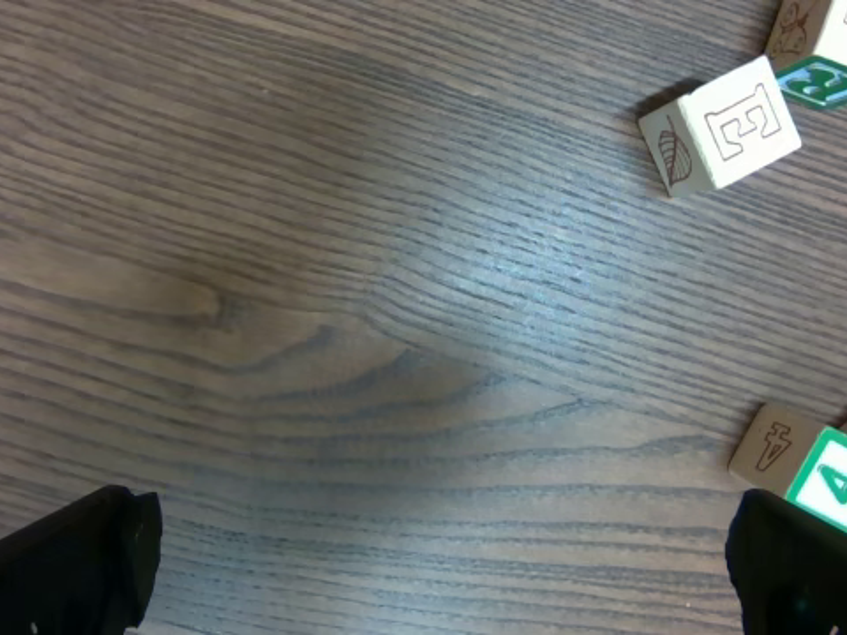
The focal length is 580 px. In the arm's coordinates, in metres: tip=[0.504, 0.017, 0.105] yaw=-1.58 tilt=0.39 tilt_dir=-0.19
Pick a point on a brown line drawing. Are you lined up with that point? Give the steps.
Brown line drawing: at (779, 443)
Where the gripper would land: (396, 392)
Error right in the picture: about 0.132 m
Error up in the picture: about -0.015 m
Picture right, in the arm's axes = (cos(yaw), sin(yaw)) = (cos(-1.58), sin(-1.58)) = (-0.009, -1.000)
Picture up, in the arm's axes = (-sin(yaw), cos(yaw)) = (1.000, -0.009)
Move = error right * picture right + error up * picture up = 0.132 * (-0.009, -1.000) + (-0.015) * (1.000, -0.009) = (-0.016, -0.132) m
Goal = tip + move = (0.504, 0.017) + (-0.016, -0.132) = (0.488, -0.115) m
Distance to move = sqrt((-0.016)^2 + (-0.132)^2) = 0.133 m
Lined up (within 0.02 m)? 0.133 >= 0.02, so no
